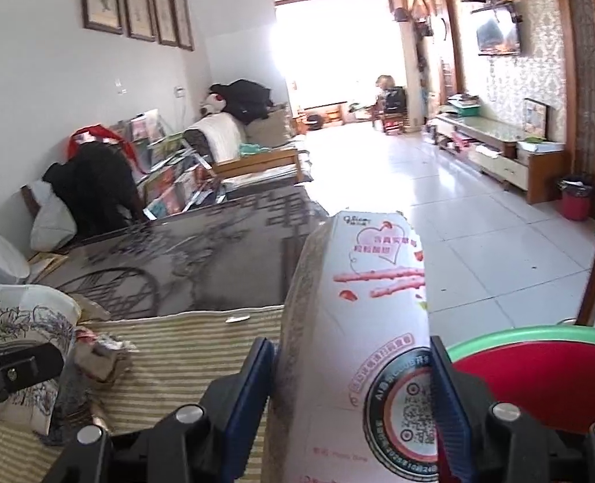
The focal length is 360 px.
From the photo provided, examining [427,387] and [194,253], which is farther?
[194,253]

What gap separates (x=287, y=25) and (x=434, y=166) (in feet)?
10.08

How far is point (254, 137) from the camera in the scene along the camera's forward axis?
332.0 centimetres

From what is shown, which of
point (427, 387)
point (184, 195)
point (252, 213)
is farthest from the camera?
point (184, 195)

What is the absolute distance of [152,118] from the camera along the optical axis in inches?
70.40

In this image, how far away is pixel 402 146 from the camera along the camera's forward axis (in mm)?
4038

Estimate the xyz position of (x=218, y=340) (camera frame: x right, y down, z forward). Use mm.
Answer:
(-90, 109, 381)

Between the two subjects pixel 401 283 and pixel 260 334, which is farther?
pixel 260 334

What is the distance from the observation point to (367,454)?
75 millimetres

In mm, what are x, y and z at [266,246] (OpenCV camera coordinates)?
(-50, 7, 575)

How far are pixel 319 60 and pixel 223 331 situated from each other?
5072mm

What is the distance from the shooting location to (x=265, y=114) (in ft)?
11.18

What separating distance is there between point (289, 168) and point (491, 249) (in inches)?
51.12

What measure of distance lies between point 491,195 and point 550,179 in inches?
18.79

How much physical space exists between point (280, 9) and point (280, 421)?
5418 mm

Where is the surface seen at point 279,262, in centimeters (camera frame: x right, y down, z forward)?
(-2.6, 3.0, 52.0)

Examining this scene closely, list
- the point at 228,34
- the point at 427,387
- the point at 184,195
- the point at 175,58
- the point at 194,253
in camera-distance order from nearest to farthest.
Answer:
the point at 427,387, the point at 194,253, the point at 184,195, the point at 175,58, the point at 228,34

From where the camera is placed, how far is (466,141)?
293.3 cm

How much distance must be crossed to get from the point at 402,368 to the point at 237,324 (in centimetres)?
33.0

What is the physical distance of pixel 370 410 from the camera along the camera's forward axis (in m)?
0.08

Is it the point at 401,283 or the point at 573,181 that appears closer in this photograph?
the point at 401,283

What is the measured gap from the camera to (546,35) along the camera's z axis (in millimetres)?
1797

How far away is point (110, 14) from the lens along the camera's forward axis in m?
1.43
